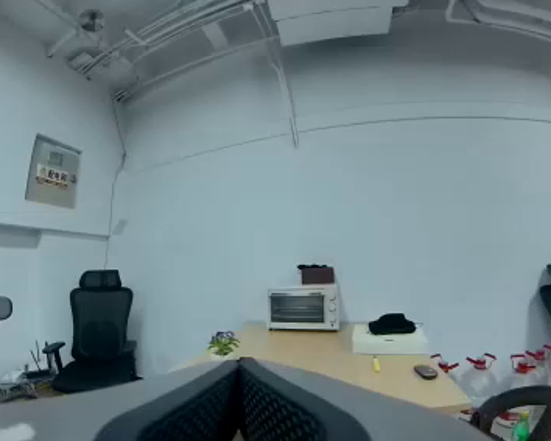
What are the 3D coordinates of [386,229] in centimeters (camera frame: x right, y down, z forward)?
(73.0, 5.1, 150.4)

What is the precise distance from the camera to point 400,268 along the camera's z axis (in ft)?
4.734

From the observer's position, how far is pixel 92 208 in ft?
5.731

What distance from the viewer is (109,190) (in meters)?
1.941

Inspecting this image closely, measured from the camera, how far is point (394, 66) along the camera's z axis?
1.673 m

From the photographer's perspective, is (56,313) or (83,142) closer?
(56,313)

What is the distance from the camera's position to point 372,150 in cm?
161.0

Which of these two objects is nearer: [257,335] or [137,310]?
[257,335]

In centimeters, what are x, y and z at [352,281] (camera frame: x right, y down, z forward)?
(51.1, 38.8, 149.7)

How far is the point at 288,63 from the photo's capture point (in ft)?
6.187

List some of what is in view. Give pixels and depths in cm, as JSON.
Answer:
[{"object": "table", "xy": [368, 360], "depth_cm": 82.0}]

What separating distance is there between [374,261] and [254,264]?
0.814 meters

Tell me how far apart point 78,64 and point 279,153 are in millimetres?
2039

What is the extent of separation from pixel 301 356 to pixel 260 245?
884mm

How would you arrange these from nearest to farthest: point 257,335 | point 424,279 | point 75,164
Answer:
point 257,335 < point 424,279 < point 75,164

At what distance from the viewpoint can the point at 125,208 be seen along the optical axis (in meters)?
2.018

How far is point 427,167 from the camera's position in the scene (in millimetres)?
1507

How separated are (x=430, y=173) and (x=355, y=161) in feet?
1.700
